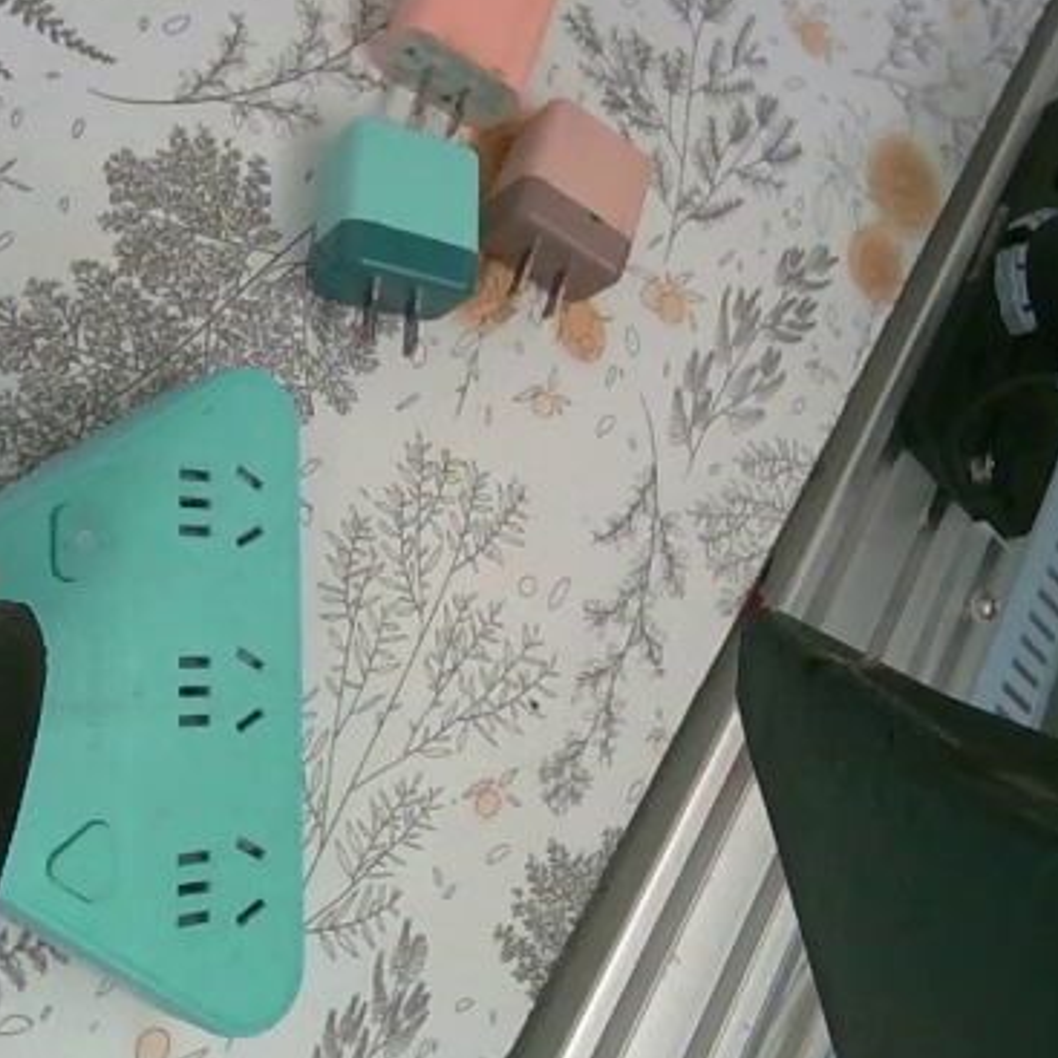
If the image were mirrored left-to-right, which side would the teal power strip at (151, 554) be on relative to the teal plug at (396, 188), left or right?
Right.
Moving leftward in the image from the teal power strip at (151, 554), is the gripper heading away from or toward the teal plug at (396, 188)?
Away from.
